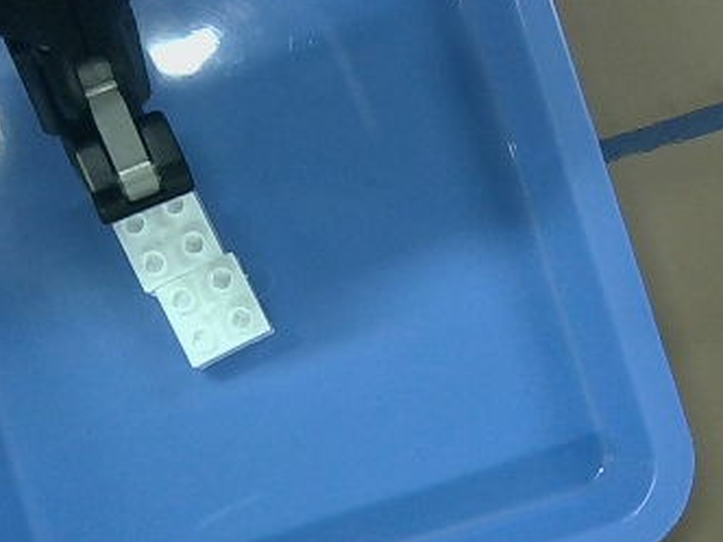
Which sits further from the lens, pixel (338, 334) or pixel (96, 3)?
[A] pixel (338, 334)
[B] pixel (96, 3)
=> [A] pixel (338, 334)
is pixel (652, 99) further away than 6 in from cam
[A] Yes
[B] No
=> [A] Yes
Range to pixel (647, 3)?
[A] 15.7 in
[B] 30.1 in
=> [A] 15.7 in
From the camera, how far is pixel (521, 347)?
[A] 15.1 in
[B] 9.0 in
=> [A] 15.1 in
distance camera pixel (271, 388)
[A] 157.8 in
[B] 32.9 in
[C] 72.1 in
[D] 15.0 in
=> [D] 15.0 in
